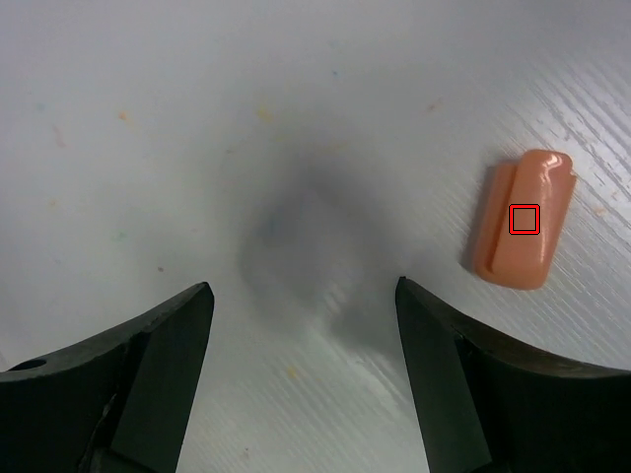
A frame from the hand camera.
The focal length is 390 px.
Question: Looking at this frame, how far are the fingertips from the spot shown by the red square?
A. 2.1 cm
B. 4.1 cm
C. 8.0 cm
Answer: C. 8.0 cm

